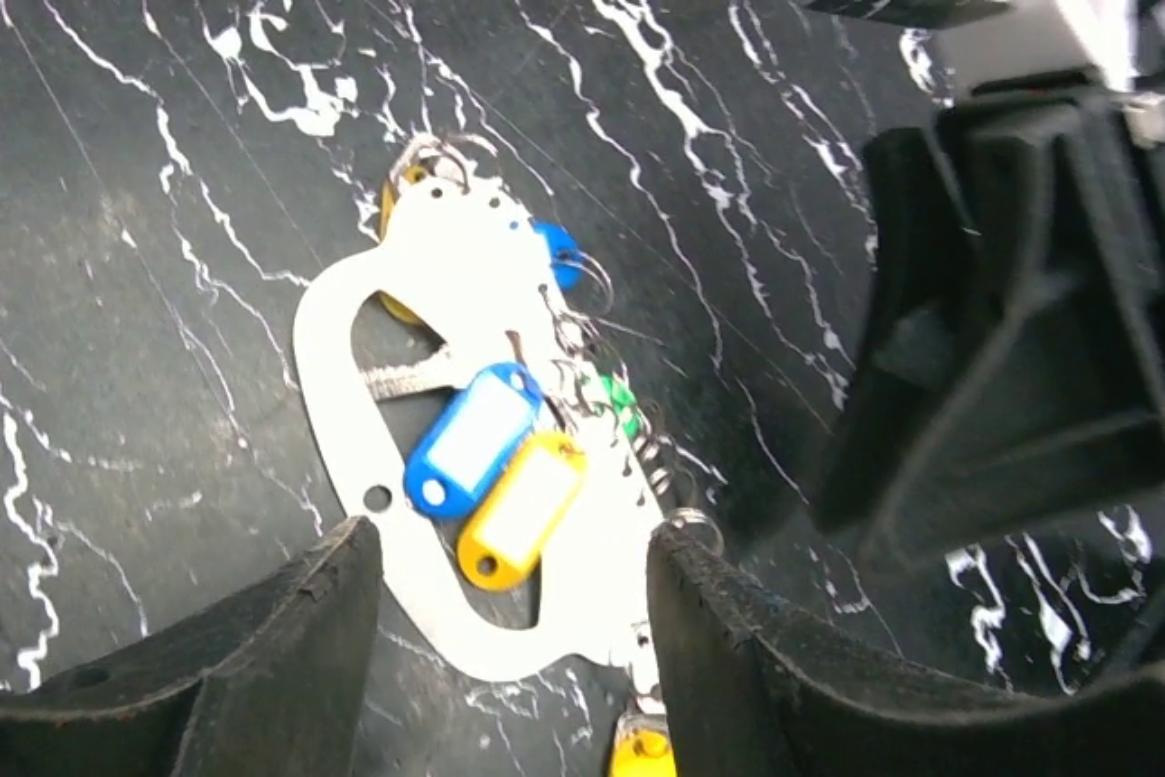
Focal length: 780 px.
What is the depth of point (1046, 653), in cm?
31.4
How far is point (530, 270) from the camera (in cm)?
23.4
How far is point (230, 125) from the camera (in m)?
0.21
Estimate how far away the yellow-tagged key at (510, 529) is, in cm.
21.9
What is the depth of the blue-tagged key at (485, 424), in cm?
22.1
